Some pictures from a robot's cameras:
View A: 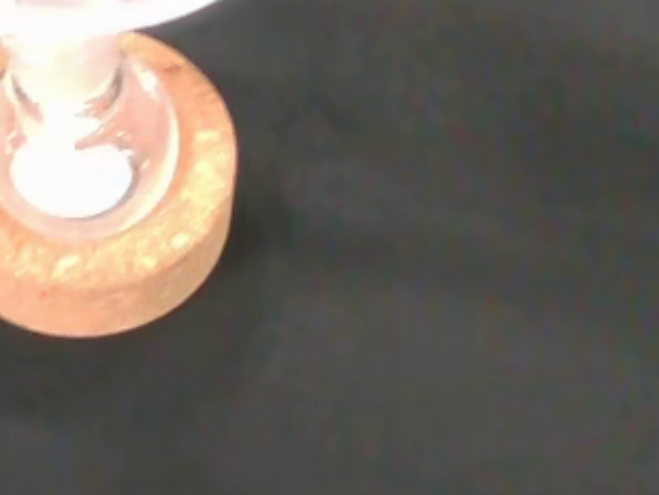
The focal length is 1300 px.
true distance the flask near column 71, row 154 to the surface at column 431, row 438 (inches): 4.4
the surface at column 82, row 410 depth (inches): 12.4
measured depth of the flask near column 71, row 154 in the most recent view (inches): 11.7
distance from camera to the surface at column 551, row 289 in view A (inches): 13.7
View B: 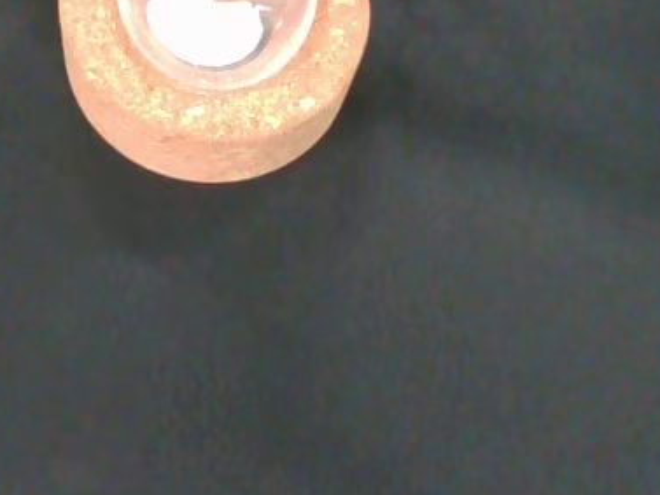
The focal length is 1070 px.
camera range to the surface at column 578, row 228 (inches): 11.4
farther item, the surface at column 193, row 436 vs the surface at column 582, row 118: surface at column 582, row 118
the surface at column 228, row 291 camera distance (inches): 10.6
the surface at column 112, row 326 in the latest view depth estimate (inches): 10.3
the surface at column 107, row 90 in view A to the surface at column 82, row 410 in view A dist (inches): 3.2
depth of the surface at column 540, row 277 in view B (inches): 11.2
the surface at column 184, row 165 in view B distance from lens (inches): 10.5
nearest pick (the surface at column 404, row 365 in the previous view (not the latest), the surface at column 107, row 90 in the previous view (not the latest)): surface at column 107, row 90 in the previous view (not the latest)
